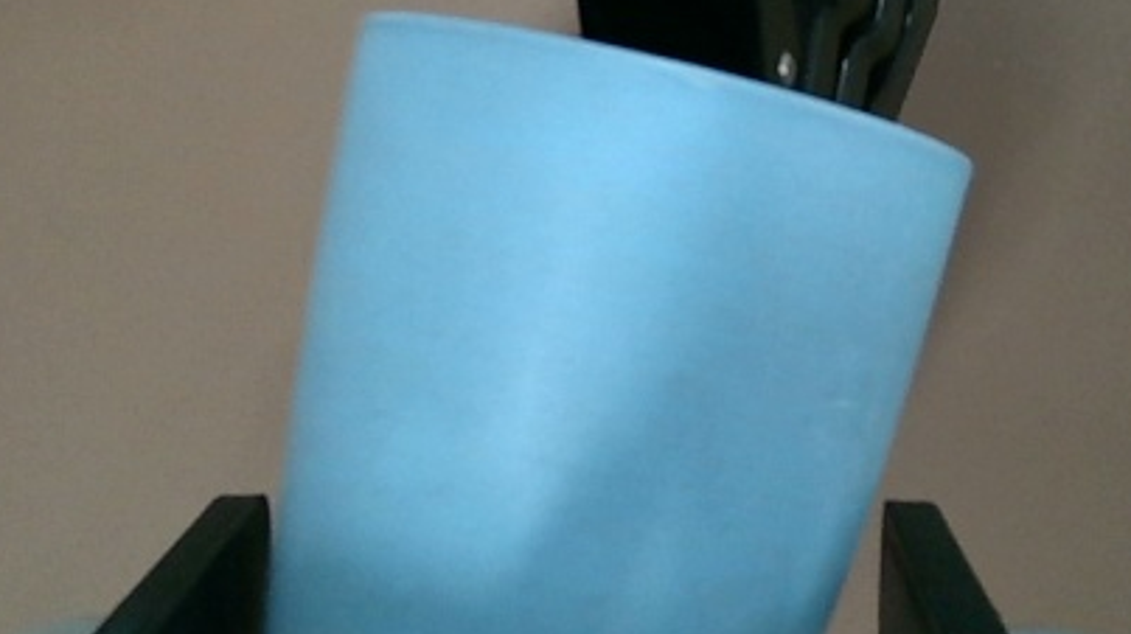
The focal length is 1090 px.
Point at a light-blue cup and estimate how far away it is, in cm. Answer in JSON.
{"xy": [624, 287], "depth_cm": 11.7}
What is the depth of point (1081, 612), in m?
0.396
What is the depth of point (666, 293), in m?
0.117
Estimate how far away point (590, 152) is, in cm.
11.6
